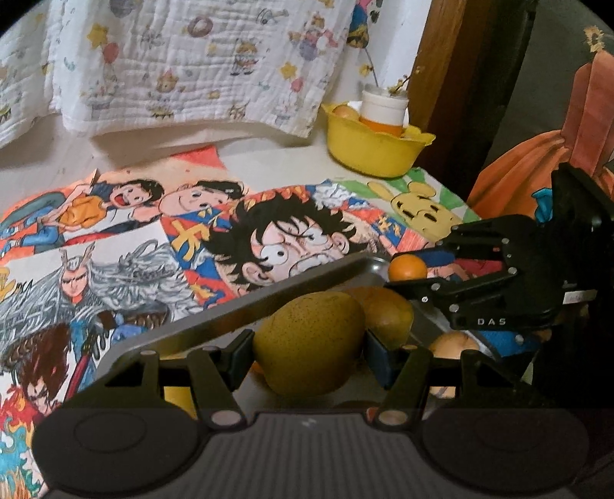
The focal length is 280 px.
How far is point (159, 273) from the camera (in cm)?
23.8
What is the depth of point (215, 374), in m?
0.08
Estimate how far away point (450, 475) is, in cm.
3.7
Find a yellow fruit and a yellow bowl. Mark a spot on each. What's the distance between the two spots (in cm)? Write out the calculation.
Yellow fruit: pixel (307, 347), depth ~ 12.6 cm
Yellow bowl: pixel (382, 154), depth ~ 44.0 cm
Gap in the image plane ~ 25.4 cm
Depth gap = 44.0 - 12.6 = 31.4 cm
Distance = sqrt(gap in the image plane**2 + depth gap**2) = sqrt(25.4**2 + 31.4**2) = 40.4 cm
